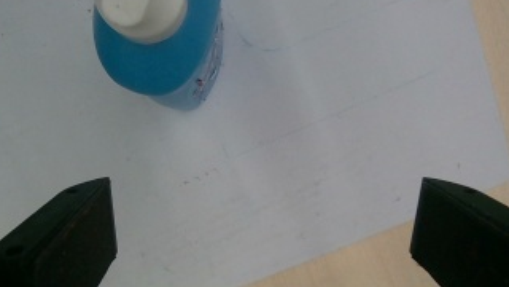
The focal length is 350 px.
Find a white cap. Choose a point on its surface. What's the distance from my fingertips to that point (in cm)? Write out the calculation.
Where the fingertips would meet: pixel (257, 193), depth ≈ 11.2 cm
White cap: pixel (140, 7), depth ≈ 12.3 cm
Forward = object depth - fingertip depth = 12.3 - 11.2 = 1.1 cm
Right of the fingertips ≈ -4.1 cm
Down from the fingertips ≈ -6.6 cm
Total distance = sqrt(forward^2 + right^2 + down^2) = sqrt(1.1^2 + (-4.1)^2 + (-6.6)^2) = 7.8 cm
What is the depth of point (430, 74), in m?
0.32
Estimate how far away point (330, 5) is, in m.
0.30
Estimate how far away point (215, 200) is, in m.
0.33
